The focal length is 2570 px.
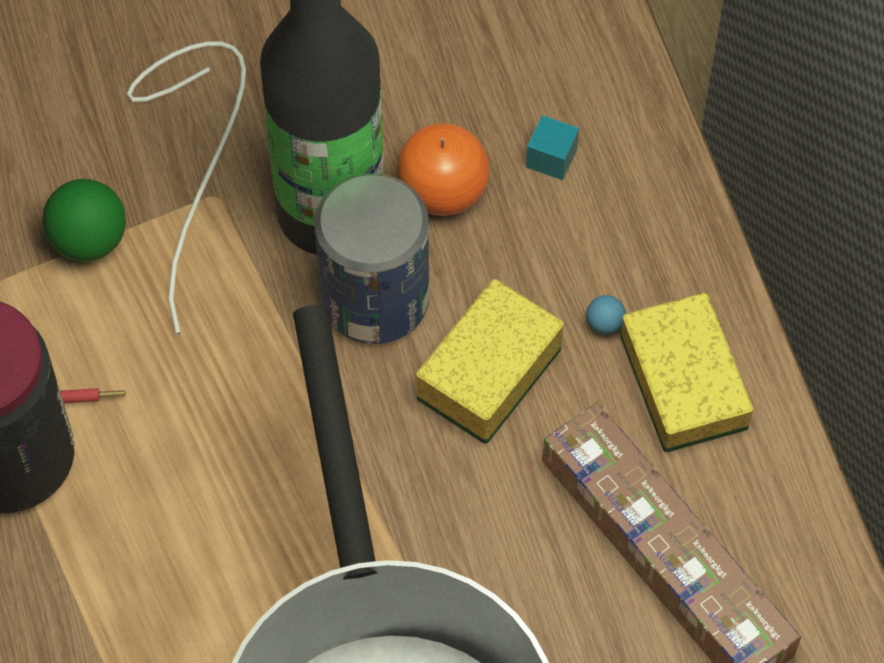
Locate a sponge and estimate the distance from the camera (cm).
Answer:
[686,372], 170.2 cm

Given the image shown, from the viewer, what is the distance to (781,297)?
7.832 ft

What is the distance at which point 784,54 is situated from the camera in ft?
7.141

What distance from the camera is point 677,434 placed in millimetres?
1686

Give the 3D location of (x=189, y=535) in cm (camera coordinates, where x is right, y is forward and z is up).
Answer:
(-16.5, 168.1, -13.4)

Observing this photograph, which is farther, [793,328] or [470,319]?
[793,328]

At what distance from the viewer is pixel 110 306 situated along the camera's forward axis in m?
1.760

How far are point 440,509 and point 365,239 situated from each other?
18.6 cm

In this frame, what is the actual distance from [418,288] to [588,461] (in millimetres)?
163

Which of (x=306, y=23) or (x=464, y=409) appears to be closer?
(x=306, y=23)

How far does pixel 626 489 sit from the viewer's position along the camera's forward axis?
165.7 centimetres

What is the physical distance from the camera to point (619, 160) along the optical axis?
181.4cm

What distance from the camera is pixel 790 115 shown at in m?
2.205

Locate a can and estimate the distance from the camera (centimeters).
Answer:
(373, 258), 165.1 centimeters

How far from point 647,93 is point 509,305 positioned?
0.729 feet

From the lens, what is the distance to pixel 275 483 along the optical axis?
169.8 cm

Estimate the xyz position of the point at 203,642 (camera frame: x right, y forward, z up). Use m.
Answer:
(-0.153, 1.647, -0.199)

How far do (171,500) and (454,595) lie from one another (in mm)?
230

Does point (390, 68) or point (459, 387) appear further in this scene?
point (390, 68)
